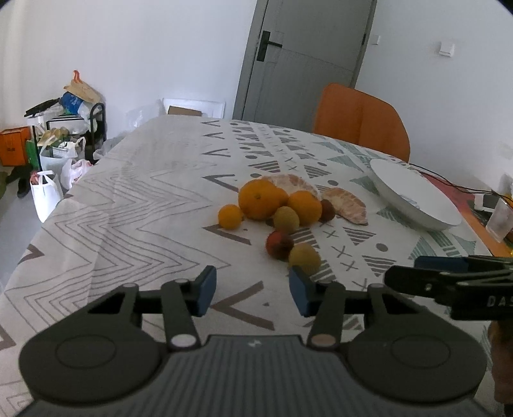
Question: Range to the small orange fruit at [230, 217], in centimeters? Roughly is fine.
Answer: 22 cm

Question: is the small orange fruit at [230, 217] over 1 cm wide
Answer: yep

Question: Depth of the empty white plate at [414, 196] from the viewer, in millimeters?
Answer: 396 mm

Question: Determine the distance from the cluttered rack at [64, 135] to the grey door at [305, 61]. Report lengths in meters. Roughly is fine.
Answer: 1.82 m

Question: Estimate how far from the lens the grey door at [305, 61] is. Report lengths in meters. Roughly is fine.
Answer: 1.45 m

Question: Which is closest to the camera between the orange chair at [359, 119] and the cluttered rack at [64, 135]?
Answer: the orange chair

